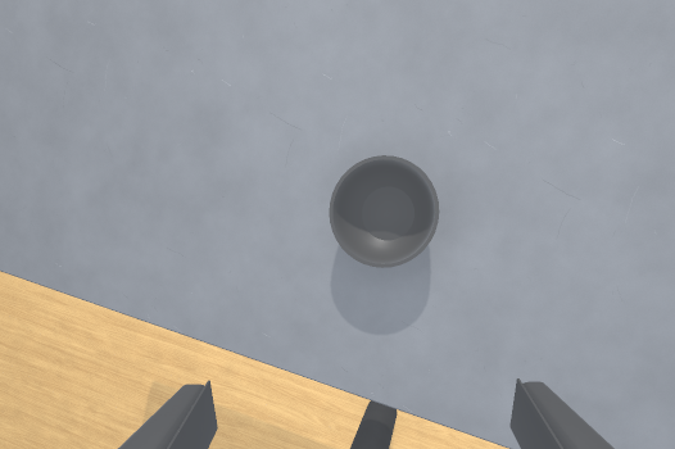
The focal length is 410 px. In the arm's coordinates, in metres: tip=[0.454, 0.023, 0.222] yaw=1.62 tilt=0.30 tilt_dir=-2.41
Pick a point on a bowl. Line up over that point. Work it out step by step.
Bowl: pixel (384, 211)
Going straight down, the gripper lands at: (417, 280)
Gap right in the image ≈ -0.029 m
Gap up in the image ≈ 0.060 m
Image right, in the arm's axes = (cos(yaw), sin(yaw)) = (cos(1.62), sin(1.62)) = (-0.049, 0.999)
Image up, in the arm's axes = (-sin(yaw), cos(yaw)) = (-0.999, -0.049)
Move = gap right × image right + gap up × image up = -0.029 × (-0.049, 0.999) + 0.060 × (-0.999, -0.049) = (-0.059, -0.032) m
Goal = tip + move = (0.454, 0.023) + (-0.059, -0.032) = (0.395, -0.009) m
Length of the move = √((-0.059)² + (-0.032)²) = 0.067 m
Already lined up (within 0.02 m)? 0.067 ≥ 0.02, so no
